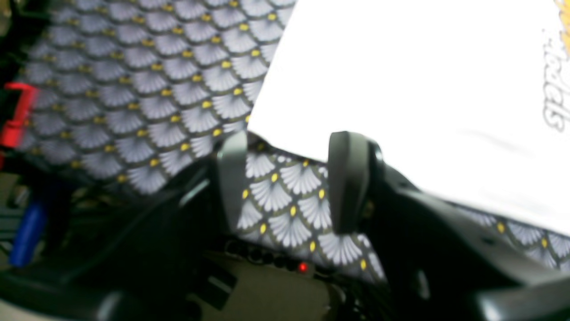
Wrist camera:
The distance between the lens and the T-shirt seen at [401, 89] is 200mm.
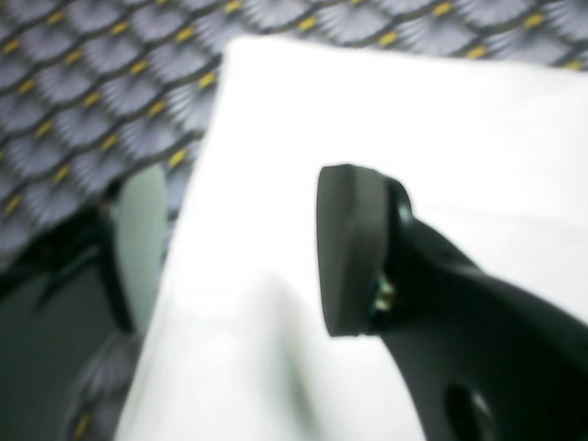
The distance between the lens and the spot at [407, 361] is 87mm.
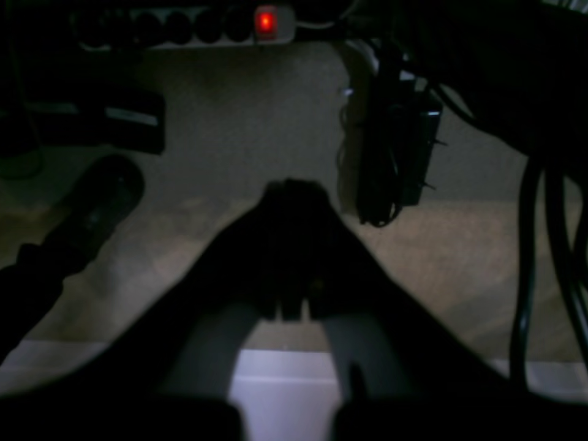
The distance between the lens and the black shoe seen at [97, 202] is 690mm.
